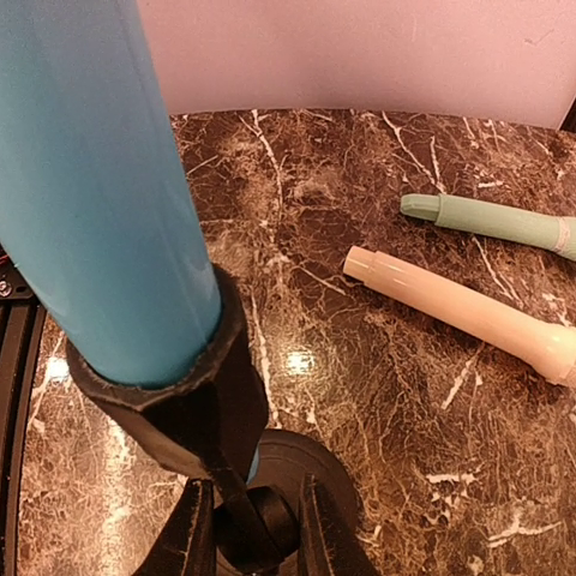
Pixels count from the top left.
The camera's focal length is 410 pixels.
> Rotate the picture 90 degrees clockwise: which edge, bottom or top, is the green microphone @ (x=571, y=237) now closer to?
Bottom.
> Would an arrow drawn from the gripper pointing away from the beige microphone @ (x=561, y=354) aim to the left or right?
Left.
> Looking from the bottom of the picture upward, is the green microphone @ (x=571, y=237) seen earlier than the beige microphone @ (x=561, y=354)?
No.
